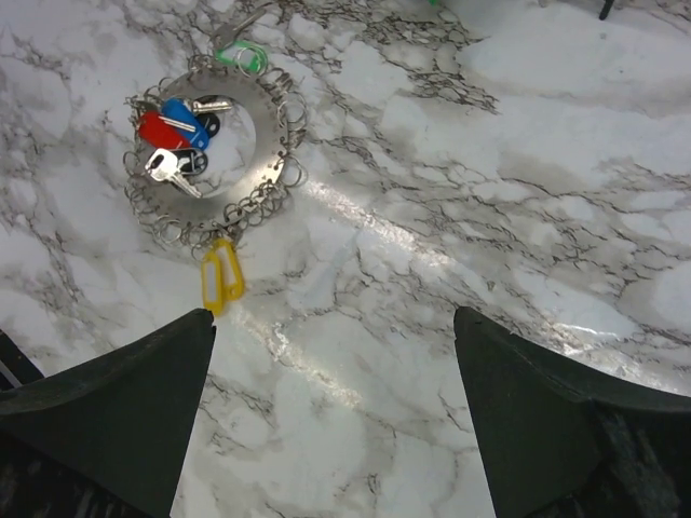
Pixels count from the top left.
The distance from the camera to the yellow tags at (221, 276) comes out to 0.324 meters.
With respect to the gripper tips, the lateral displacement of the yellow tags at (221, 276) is 0.090 meters left.
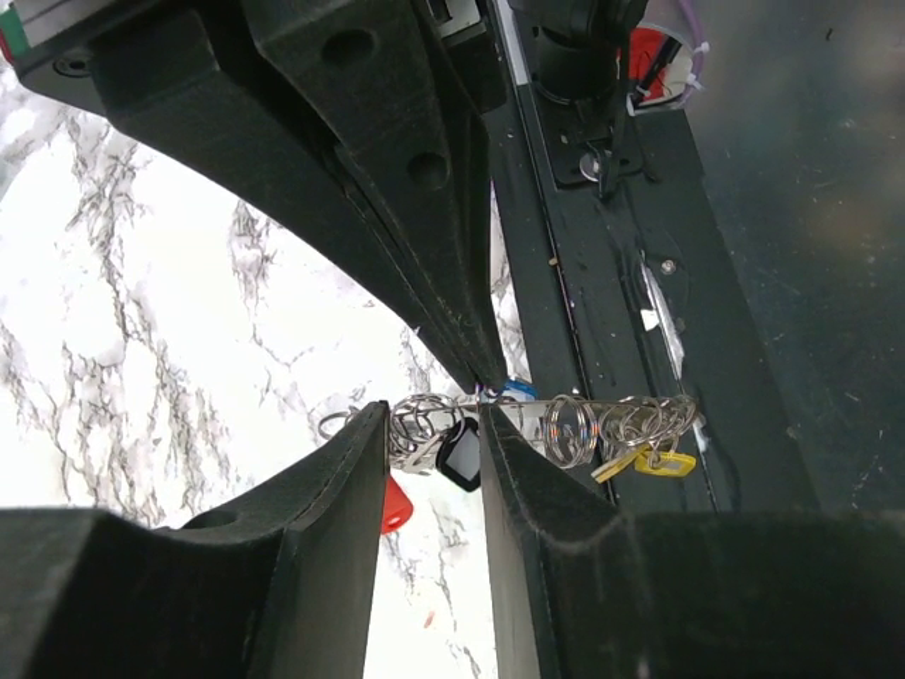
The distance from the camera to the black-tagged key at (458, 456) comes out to 0.189 meters.
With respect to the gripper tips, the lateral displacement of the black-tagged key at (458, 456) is 0.007 meters right.
